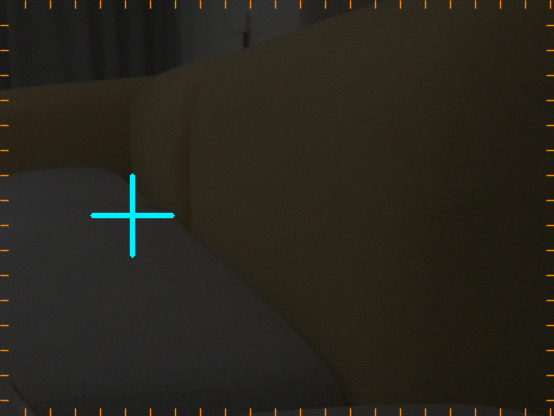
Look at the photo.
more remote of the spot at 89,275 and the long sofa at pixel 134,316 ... The spot at 89,275
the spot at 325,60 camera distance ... 90.9 cm
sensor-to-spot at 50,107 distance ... 278.5 cm
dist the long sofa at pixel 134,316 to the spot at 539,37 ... 42.6 cm
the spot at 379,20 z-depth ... 82.7 cm
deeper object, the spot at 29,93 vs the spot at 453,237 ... The spot at 29,93
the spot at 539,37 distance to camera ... 64.9 cm
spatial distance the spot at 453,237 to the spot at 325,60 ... 33.2 cm
